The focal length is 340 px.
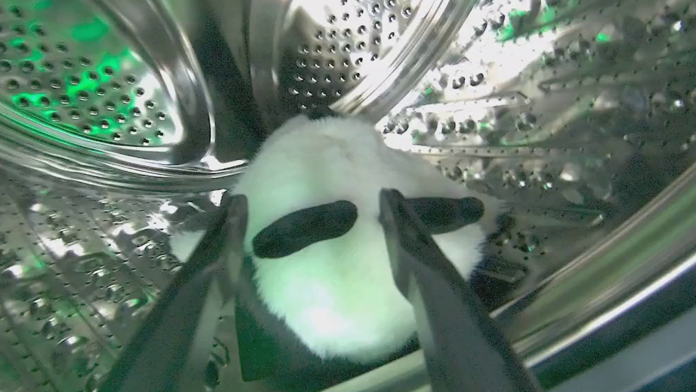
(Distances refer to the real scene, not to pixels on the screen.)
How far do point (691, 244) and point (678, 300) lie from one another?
1.8 cm

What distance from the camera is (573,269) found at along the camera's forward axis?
0.446ft

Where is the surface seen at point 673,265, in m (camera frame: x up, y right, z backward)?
(-0.022, 0.103, -0.115)

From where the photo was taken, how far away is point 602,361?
115 millimetres

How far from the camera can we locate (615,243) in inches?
5.18

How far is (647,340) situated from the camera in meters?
0.112

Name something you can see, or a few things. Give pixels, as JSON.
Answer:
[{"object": "plush panda", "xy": [329, 288]}]

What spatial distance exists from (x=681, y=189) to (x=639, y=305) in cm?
4.4

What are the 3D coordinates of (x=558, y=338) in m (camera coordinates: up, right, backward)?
(-0.048, 0.071, -0.124)

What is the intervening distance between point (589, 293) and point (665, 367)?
0.028 m

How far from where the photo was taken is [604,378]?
0.113 m

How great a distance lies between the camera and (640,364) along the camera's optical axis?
4.34 inches

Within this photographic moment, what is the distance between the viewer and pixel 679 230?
118 millimetres

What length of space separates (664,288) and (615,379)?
0.106ft

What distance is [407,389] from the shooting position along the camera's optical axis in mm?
128
